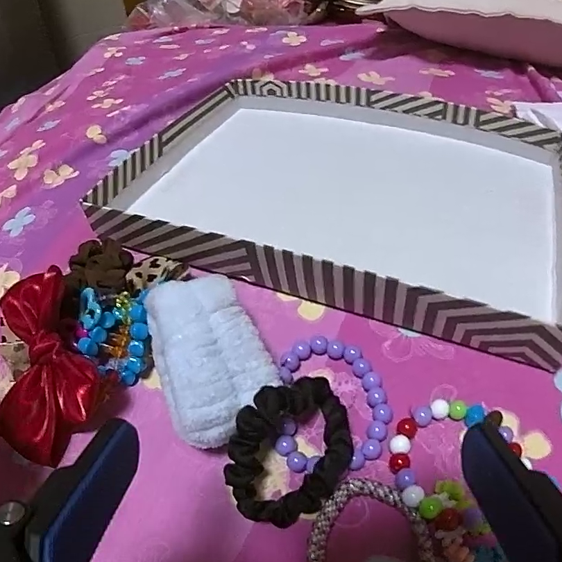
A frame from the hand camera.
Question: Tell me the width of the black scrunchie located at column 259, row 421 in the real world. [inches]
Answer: 2.2 inches

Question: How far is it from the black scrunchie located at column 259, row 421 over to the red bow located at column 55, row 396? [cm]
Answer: 11.0 centimeters

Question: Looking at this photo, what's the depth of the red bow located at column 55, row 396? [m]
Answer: 0.190 meters

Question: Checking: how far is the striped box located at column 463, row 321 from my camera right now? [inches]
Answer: 7.9 inches

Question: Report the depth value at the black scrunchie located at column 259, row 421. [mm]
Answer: 170 millimeters

